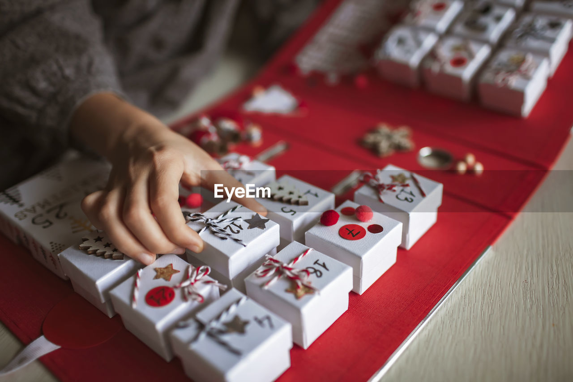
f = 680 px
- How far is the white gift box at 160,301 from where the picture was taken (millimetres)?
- The white gift box at 160,301 sits about 383mm away.
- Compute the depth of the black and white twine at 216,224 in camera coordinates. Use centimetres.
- Depth: 42.2cm.
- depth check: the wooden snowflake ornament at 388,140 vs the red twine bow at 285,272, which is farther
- The wooden snowflake ornament is deeper.
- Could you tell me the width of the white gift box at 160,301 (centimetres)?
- Something like 5.6cm.
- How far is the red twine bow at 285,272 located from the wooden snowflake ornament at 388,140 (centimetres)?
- Somewhere around 21.4cm.
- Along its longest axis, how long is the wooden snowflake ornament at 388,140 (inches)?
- Best guess, 1.6in.
